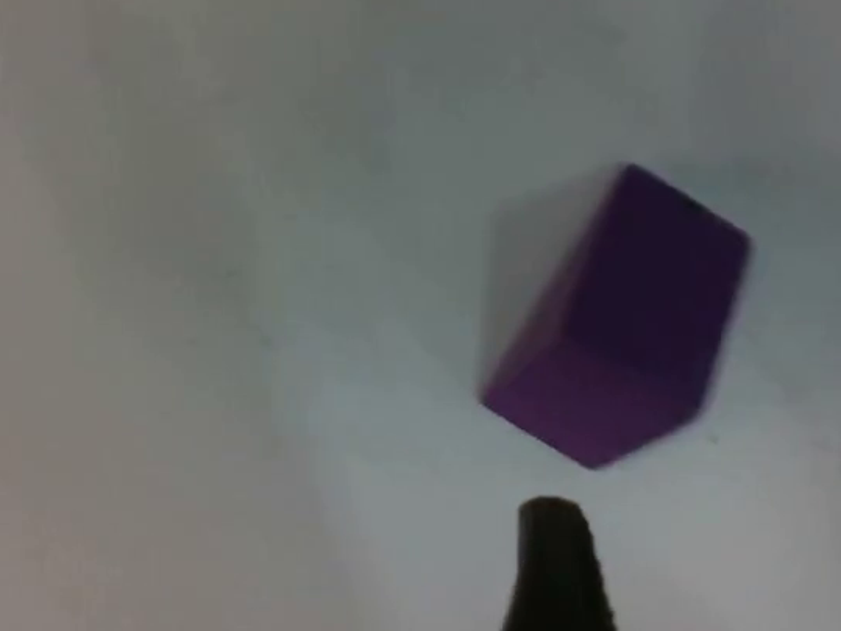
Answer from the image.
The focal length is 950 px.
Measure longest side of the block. 5.7 cm.
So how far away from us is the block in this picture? 16.8 cm.
